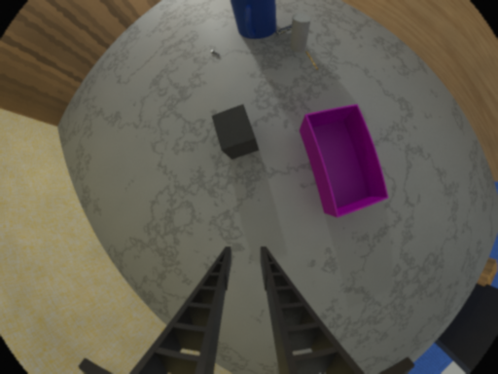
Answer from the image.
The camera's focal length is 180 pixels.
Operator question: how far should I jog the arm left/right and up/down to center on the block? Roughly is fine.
left: 1 centimetre, up: 12 centimetres
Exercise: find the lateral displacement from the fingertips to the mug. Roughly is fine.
right: 2 centimetres
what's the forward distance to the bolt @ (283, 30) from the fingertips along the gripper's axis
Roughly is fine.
16 centimetres
